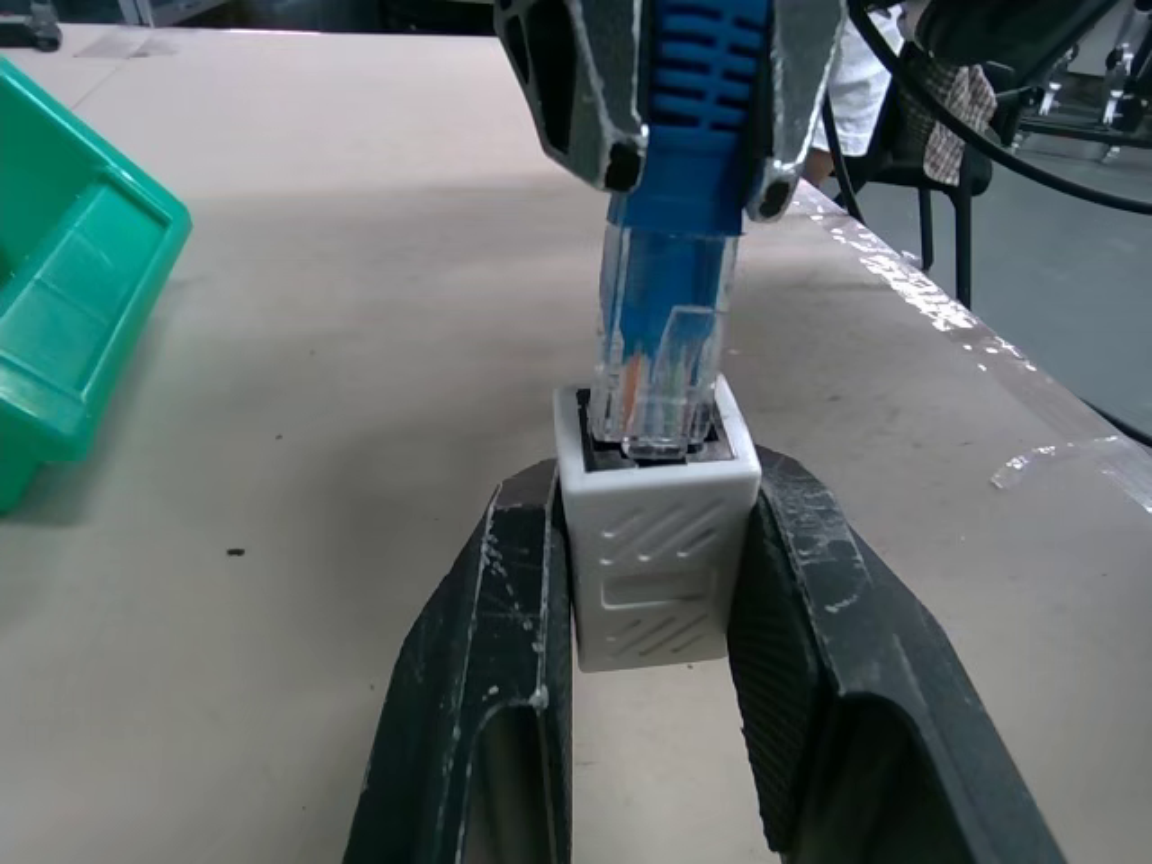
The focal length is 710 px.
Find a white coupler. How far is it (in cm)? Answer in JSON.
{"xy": [657, 549], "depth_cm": 7.9}
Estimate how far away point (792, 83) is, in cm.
6.7
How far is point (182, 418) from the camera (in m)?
0.189
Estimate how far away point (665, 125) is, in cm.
6.5
